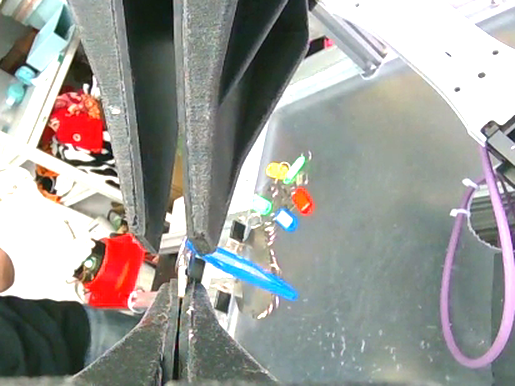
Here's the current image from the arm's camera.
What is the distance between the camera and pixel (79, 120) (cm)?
Around 187.3 centimeters
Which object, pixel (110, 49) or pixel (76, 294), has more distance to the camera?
Pixel (76, 294)
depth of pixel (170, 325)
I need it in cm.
Around 10.3 centimeters
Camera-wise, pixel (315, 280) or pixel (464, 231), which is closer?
Pixel (464, 231)
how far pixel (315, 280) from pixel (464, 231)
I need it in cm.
Around 19.4 centimeters
